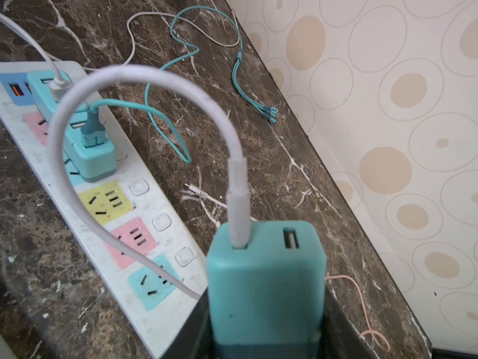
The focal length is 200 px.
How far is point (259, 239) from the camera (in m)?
0.073
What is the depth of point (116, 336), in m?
0.180
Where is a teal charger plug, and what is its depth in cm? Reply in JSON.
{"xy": [266, 289], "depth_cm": 6.4}
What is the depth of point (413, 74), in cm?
37.4
